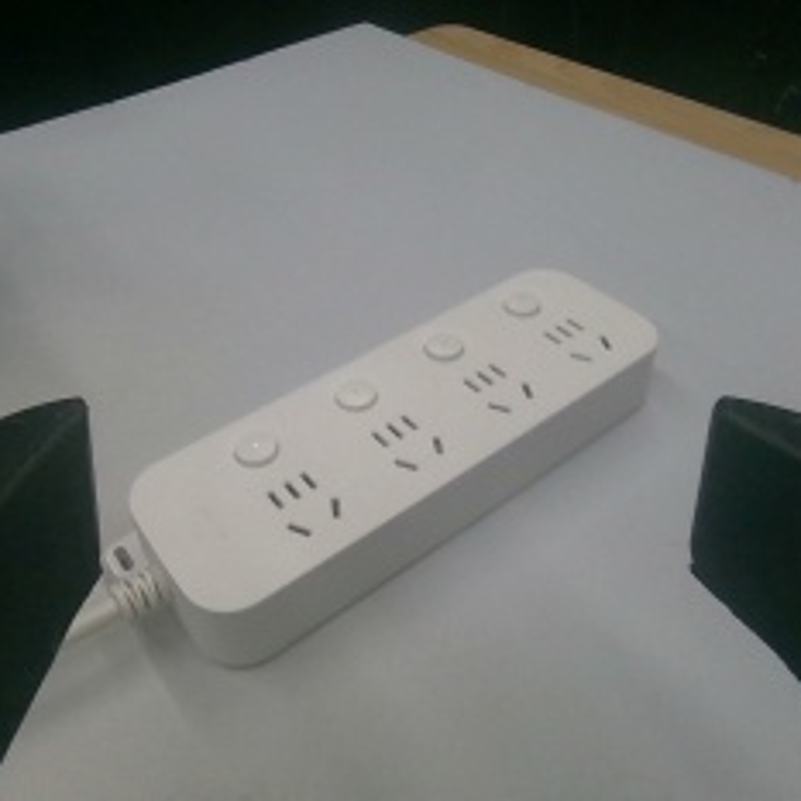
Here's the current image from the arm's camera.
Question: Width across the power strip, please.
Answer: 7.1 cm.

